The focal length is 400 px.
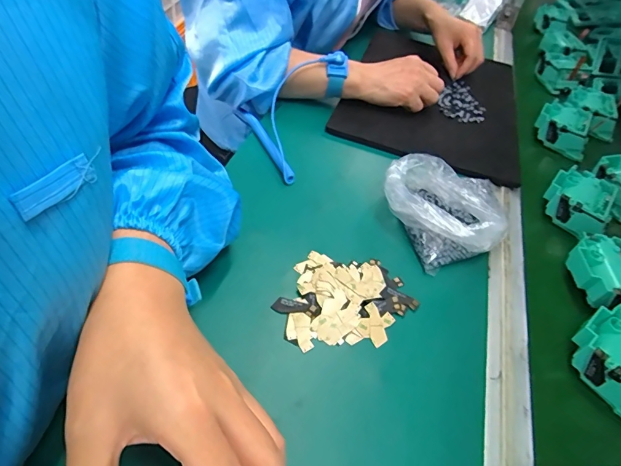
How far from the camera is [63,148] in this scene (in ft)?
0.616

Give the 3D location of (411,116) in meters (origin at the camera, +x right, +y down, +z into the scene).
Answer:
(0.141, -0.163, 0.561)

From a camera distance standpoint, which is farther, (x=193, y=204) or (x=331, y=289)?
(x=331, y=289)

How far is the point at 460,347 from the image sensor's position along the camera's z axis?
0.346 m

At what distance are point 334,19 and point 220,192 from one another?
0.397 m

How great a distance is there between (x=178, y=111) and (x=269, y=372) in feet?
0.721

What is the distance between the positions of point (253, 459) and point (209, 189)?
7.14 inches

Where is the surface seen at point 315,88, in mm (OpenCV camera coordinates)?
(7, -191, 530)

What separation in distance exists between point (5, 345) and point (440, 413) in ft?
0.923

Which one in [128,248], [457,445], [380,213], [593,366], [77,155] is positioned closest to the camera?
[77,155]

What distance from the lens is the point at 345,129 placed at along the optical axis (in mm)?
515

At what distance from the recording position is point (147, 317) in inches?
8.42

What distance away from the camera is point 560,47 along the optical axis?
793 millimetres

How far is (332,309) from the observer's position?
1.118 ft

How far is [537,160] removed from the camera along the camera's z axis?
2.001 ft

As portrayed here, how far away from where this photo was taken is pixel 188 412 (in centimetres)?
18.5

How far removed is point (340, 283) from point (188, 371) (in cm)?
18.2

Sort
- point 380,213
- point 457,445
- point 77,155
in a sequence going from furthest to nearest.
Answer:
point 380,213 → point 457,445 → point 77,155

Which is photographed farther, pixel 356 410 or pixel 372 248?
pixel 372 248

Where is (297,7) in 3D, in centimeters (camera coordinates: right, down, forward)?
(-1.8, -30.0, 53.2)

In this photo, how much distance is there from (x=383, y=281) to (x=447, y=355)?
0.083 meters

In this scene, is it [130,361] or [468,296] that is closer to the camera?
[130,361]

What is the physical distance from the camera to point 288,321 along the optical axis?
334 millimetres
